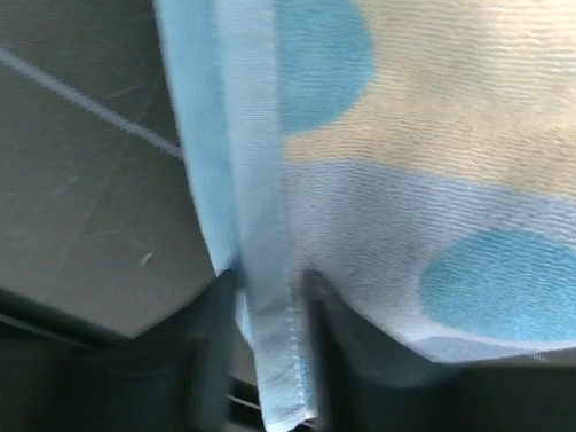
(1) If I drew a straight line from pixel (167, 83) to pixel (514, 61), how long would it be?
[A] 3.5 in
[B] 0.6 in
[C] 2.0 in
[D] 1.1 in
Solution: A
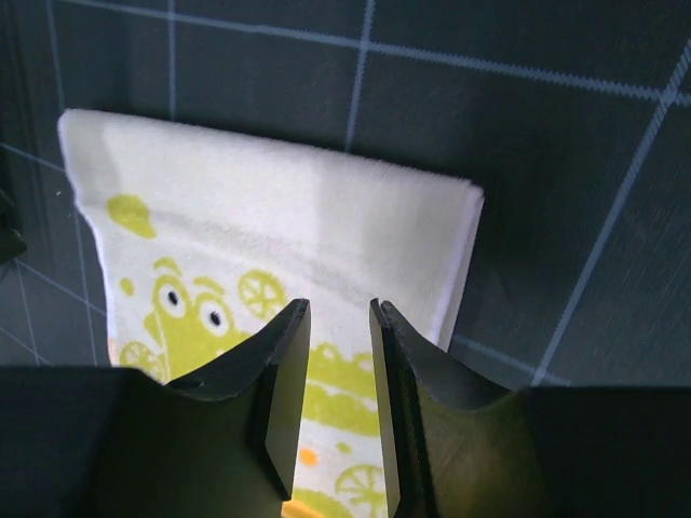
(2) If I drew a straight line from pixel (24, 309) to pixel (197, 46), how long would it be?
[A] 7.4 in
[B] 46.4 in
[C] 25.2 in
[D] 13.7 in
Solution: D
